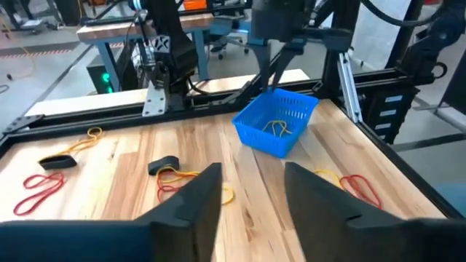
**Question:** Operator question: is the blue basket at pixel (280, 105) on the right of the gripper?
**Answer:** Yes

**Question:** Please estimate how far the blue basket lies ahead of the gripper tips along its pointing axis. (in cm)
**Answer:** 41.2cm

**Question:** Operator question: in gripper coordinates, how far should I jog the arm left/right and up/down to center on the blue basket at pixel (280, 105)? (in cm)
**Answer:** 8.9cm right, 6.4cm down

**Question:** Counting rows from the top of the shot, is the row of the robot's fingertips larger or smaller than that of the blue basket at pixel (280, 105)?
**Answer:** Larger

